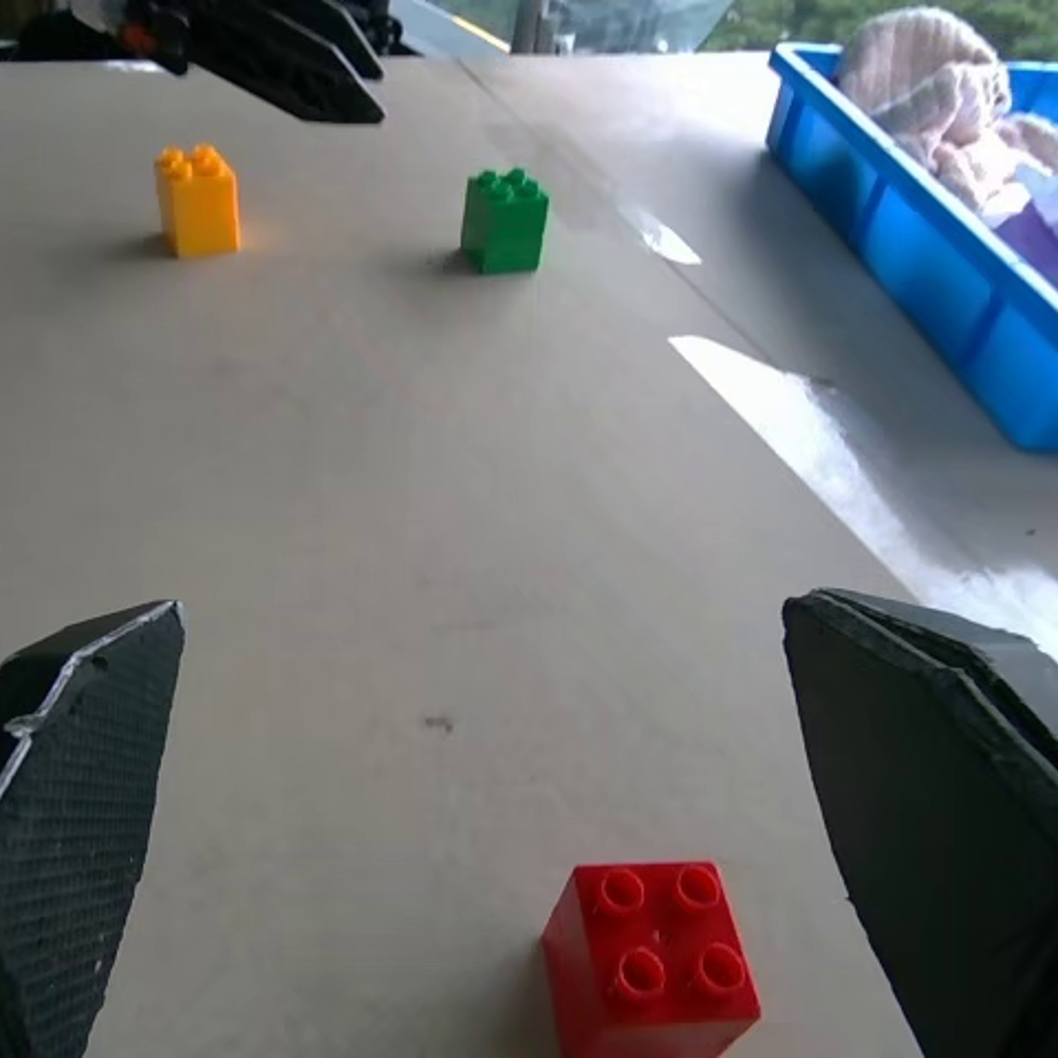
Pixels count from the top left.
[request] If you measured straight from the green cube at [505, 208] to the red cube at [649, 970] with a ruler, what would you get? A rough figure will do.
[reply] approx 33 centimeters
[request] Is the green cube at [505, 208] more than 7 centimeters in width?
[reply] Nope.
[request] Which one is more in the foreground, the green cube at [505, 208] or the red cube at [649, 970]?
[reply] The red cube is in front.
